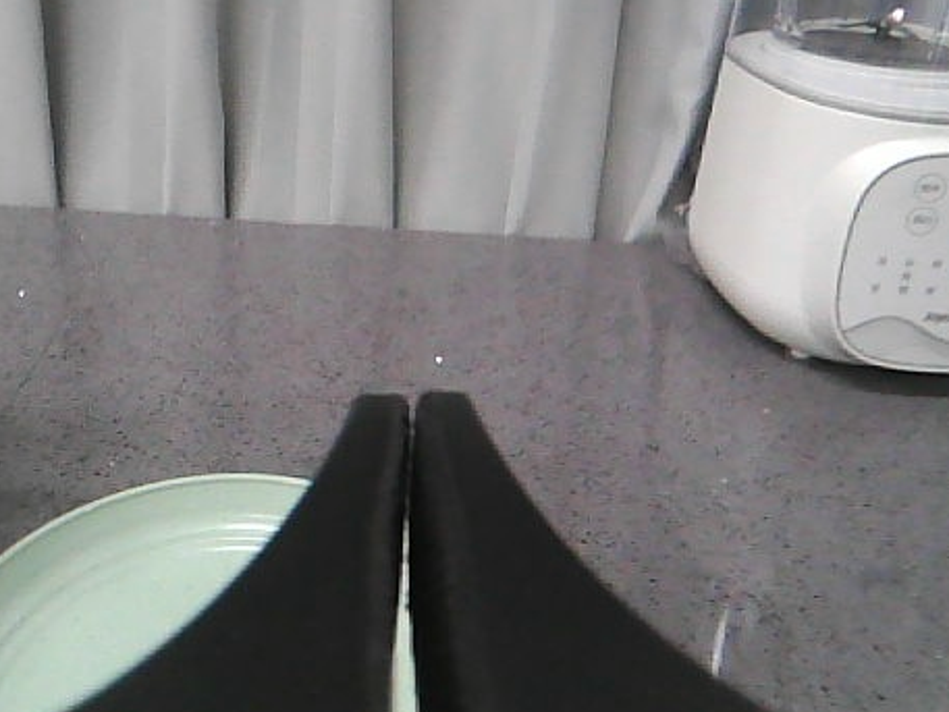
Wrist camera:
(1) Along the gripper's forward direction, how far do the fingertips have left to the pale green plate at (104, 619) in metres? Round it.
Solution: 0.21 metres
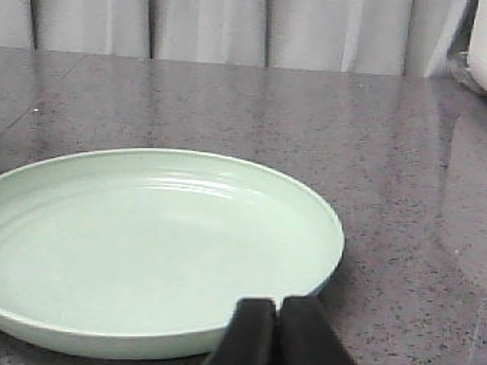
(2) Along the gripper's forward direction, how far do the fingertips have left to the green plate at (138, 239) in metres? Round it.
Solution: 0.25 metres
